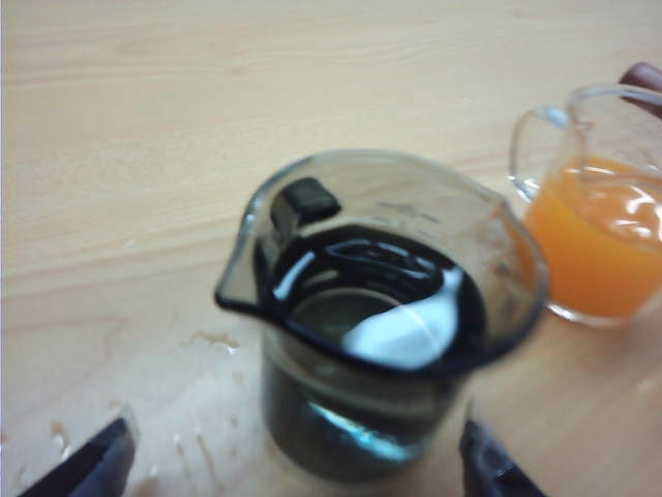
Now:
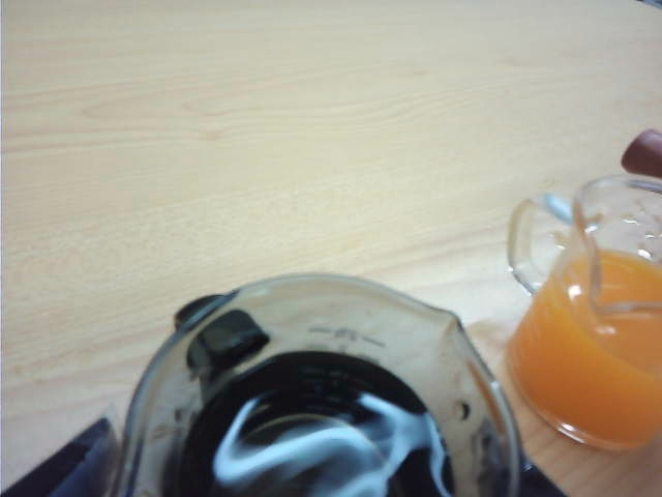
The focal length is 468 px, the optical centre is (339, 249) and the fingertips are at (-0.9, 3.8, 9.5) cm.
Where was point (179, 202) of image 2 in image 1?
[211, 125]
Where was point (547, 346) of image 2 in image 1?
[544, 234]
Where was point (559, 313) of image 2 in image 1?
[554, 202]
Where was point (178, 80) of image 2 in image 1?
[201, 22]
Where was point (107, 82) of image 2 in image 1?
[135, 23]
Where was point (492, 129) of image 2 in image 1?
[497, 72]
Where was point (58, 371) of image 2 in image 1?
[119, 252]
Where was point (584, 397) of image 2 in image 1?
[575, 275]
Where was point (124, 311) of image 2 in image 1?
[170, 209]
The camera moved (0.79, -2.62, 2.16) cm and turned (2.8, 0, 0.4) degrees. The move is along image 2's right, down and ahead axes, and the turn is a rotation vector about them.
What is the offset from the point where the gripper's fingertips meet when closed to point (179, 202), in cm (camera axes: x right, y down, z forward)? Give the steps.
In image 1: (211, 125)
Lens distortion: small
With the camera's turn undone = (211, 125) rotated by (-2.8, 0, -0.4) degrees = (212, 150)
Parallax in y = 150 - 202 = -52 px
Pixels from centre = 150 - 249 = -99 px
Depth = (focal length * move down - pixels from centre * move ahead) / parallax = (468 * (-2.62) - (-99) * 2.16) / (-52) = (-1226.16 - (-213.84)) / (-52) = -1012.32 / (-52) = 19.5 cm
Right of the camera = (x - centre x) * depth / focal length = (179 - 339) * 19.5 / 468 = -6.7 cm
Down from the camera = (y - centre y) * depth / focal length = (202 - 249) * 19.5 / 468 = -2.0 cm
From the fingertips = (right, down, depth) - fingertips = (-6.7, -2.0, 19.5) - (-0.9, 3.8, 9.5) = (-5.8, -5.8, 10.0) cm
Between the fingers? no
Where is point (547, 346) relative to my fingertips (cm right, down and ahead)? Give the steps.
In image 1: (544, 234)
Lens distortion: small
With the camera's turn undone = (544, 234) rotated by (-2.8, 0, -0.4) degrees = (544, 255)
Parallax in y = 255 - 346 = -91 px
Pixels from centre = 255 - 249 = 6 px
Depth = (focal length * move down - pixels from centre * move ahead) / parallax = (468 * (-2.62) - 6 * 2.16) / (-91) = (-1226.16 - 12.96) / (-91) = -1239.12 / (-91) = 13.6 cm
Right of the camera = (x - centre x) * depth / focal length = (547 - 339) * 13.6 / 468 = 6.0 cm
Down from the camera = (y - centre y) * depth / focal length = (346 - 249) * 13.6 / 468 = 2.8 cm
From the fingertips = (right, down, depth) - fingertips = (6.0, 2.8, 13.6) - (-0.9, 3.8, 9.5) = (6.9, -1.0, 4.1) cm
Between the fingers? no
